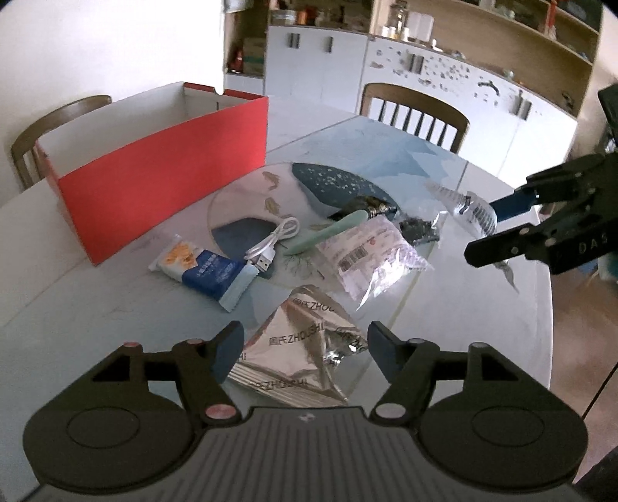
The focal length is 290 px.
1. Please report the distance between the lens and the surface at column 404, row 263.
0.25 meters.
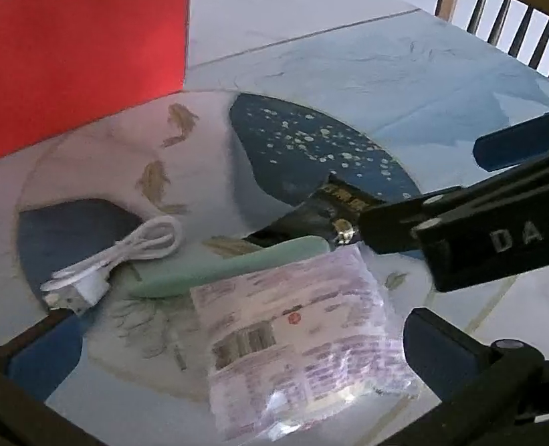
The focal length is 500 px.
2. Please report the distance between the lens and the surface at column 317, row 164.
0.32 meters.
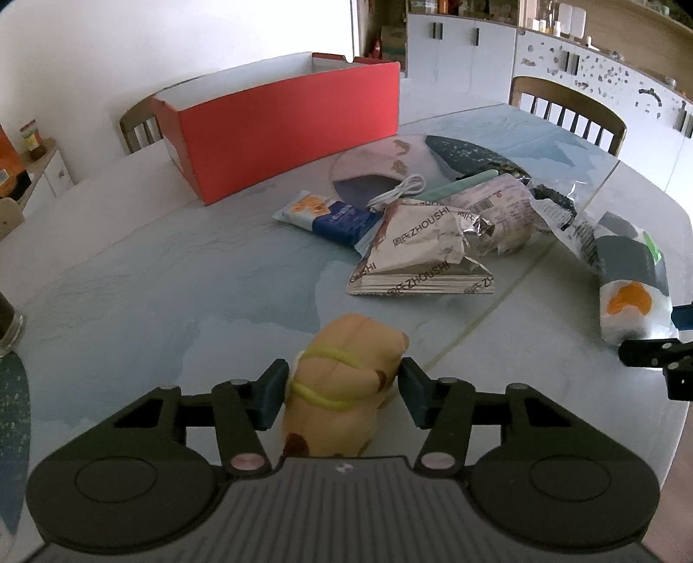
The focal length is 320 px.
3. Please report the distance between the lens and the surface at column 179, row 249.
0.27 meters.
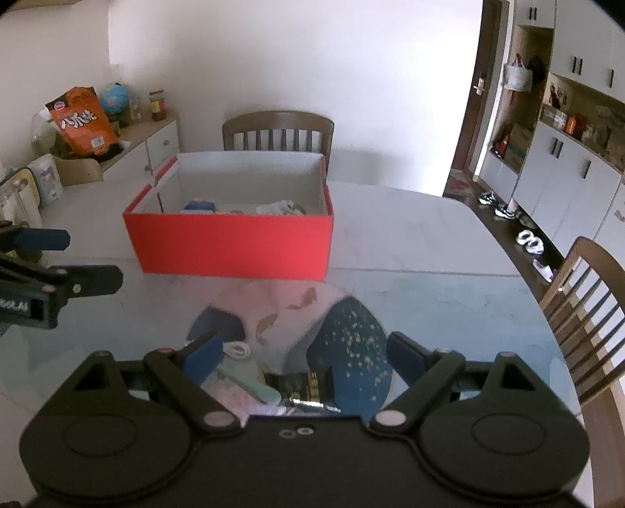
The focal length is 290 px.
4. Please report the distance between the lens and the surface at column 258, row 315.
0.36 meters.
